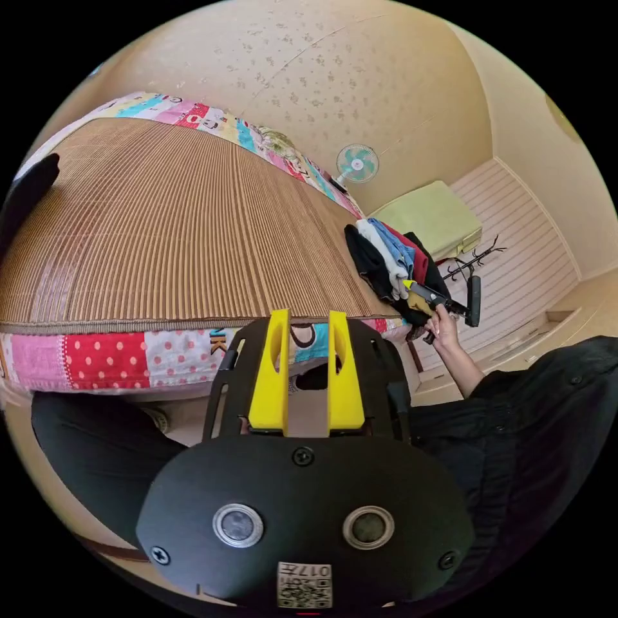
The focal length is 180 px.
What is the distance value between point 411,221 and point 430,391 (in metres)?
2.02

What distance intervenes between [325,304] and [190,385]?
1.061ft

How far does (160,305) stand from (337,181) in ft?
5.79

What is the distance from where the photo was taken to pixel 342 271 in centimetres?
59.0

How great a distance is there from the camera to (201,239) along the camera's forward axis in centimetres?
26.0

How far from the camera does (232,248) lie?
11.91 inches

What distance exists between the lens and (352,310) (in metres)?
0.50

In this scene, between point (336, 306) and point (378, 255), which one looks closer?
point (336, 306)

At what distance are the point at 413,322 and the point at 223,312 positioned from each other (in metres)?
0.90

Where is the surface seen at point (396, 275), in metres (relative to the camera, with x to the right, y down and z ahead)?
(0.332, -0.157, 0.660)

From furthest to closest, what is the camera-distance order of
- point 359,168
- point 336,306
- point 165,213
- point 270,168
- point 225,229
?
point 359,168, point 270,168, point 336,306, point 225,229, point 165,213

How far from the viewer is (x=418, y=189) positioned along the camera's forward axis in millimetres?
1890

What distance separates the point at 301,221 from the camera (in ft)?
1.89

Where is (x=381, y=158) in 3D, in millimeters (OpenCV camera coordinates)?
(758, -1698, 1445)

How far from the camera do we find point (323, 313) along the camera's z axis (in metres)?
0.41

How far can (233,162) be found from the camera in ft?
1.51

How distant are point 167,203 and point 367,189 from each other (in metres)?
2.27

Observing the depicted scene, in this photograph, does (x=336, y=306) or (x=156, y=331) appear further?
(x=336, y=306)

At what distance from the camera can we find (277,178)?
0.64 meters

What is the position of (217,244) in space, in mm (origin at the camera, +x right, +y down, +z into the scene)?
(-165, -124, 282)

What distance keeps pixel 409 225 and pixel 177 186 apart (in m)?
2.44

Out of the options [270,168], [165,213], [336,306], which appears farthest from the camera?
[270,168]

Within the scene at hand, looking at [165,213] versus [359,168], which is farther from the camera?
[359,168]
